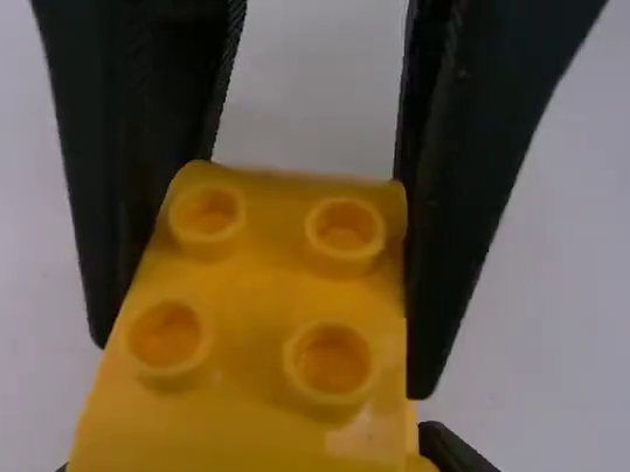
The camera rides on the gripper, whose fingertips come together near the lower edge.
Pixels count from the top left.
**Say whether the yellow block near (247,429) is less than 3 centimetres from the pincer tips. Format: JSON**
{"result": false}

